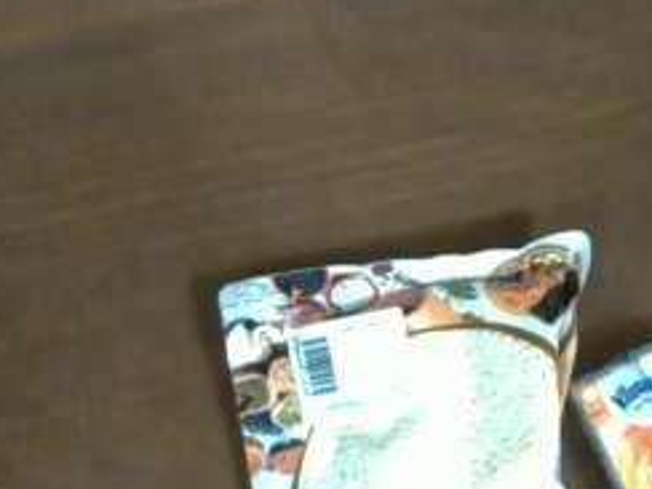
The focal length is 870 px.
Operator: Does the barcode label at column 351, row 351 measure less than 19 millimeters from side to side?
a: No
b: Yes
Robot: a: No
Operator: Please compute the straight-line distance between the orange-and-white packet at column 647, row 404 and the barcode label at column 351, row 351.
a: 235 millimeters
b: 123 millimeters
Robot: b: 123 millimeters
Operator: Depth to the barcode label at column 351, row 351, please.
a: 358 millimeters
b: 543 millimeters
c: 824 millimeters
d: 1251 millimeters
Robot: a: 358 millimeters
